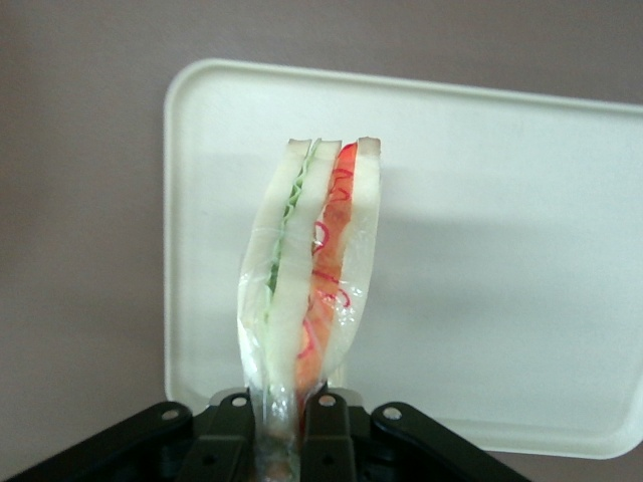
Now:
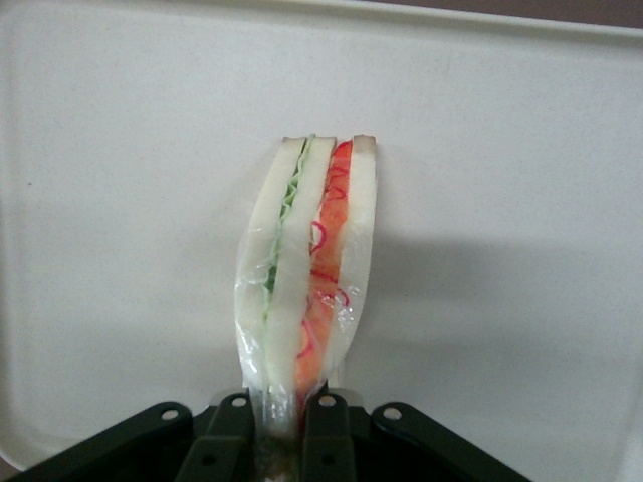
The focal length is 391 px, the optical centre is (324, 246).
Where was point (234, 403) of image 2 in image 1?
on the gripper
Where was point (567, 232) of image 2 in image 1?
[600, 250]
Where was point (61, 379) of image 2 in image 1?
[221, 357]
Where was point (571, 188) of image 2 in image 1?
[605, 218]
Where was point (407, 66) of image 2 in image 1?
[494, 132]
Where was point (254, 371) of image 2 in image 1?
moved
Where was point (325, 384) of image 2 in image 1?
on the gripper
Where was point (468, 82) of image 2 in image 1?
[537, 144]
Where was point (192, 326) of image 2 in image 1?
hidden
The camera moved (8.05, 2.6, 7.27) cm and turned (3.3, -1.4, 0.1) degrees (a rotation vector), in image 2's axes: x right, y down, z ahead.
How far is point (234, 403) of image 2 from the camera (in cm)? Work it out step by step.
In image 1: it moves with the camera, so can't triangulate
Depth by eye ≈ 11.7 cm
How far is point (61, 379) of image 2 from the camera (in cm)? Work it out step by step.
In image 1: (221, 357)
Lens distortion: small
Without the rotation = (221, 357) rotated by (-3.3, 1.4, -0.1) degrees = (230, 381)
Shift in x = 230 - 61 = 169 px
Pixels from centre = 230 - 324 = -94 px
Depth = (focal length · move right - pixels from centre · move ahead) / shift = (391 · 8.05 - (-94) · 7.27) / 169 = (3147.55 - (-683.38)) / 169 = 3830.93 / 169 = 22.7 cm
